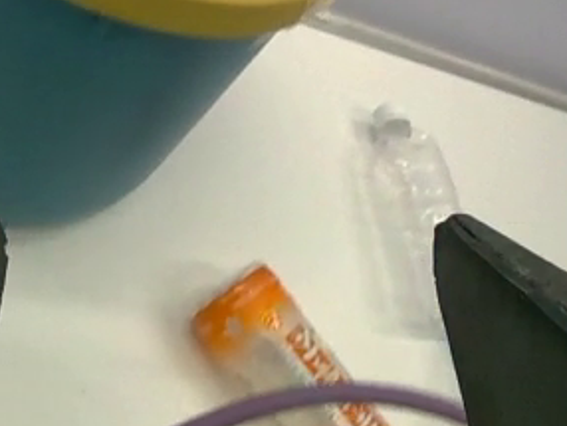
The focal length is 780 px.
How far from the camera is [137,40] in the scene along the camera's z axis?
31.3cm

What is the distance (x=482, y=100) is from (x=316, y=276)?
355 mm

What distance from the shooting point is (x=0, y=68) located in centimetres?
33.8

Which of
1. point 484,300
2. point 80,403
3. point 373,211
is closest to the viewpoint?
point 484,300

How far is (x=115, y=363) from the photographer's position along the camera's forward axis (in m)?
0.504

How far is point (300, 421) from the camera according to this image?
1.643ft

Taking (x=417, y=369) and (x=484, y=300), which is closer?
(x=484, y=300)

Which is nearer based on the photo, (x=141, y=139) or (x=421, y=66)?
(x=141, y=139)

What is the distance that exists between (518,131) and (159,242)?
0.473 meters

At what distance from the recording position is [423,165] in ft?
2.433

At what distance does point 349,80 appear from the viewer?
2.497ft

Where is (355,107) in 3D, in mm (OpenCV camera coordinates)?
(69, -102, 744)

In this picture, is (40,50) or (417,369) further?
(417,369)

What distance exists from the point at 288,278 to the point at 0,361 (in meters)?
0.224

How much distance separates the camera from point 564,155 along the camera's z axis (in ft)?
2.898

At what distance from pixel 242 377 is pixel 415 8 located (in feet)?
1.560

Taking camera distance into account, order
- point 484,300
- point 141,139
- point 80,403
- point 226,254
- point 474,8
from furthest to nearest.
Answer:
point 474,8 > point 226,254 > point 80,403 > point 141,139 > point 484,300

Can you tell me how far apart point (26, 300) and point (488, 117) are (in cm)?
54.7

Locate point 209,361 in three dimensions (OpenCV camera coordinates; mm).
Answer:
(-51, 100, 538)

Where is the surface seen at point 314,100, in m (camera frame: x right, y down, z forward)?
(0.028, -0.106, 0.718)

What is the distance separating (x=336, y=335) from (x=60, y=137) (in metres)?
0.297

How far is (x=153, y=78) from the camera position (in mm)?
345

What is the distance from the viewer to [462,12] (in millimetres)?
829
